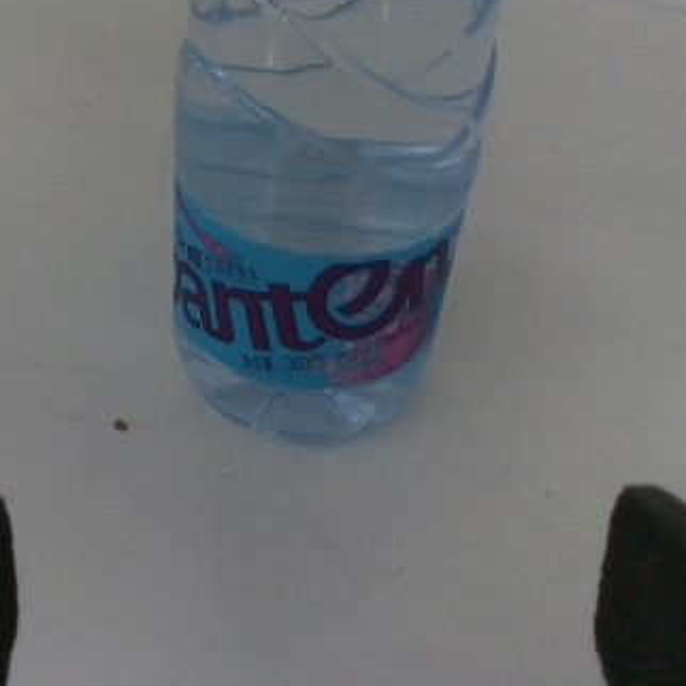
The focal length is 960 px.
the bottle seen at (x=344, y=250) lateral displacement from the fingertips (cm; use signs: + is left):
-1.2
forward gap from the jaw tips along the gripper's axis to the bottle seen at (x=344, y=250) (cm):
8.3
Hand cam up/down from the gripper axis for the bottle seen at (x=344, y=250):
up
